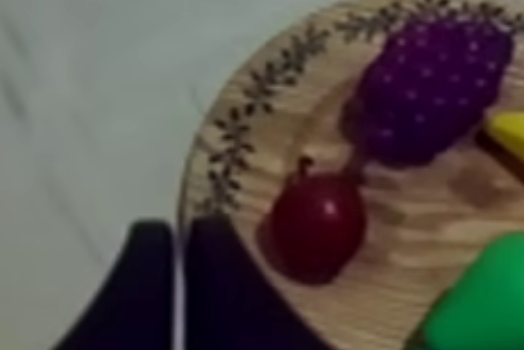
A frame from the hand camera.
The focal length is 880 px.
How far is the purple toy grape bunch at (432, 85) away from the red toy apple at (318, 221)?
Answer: 10.5 cm.
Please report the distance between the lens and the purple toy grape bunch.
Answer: 46.9 cm.
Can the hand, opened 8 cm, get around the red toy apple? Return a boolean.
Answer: True
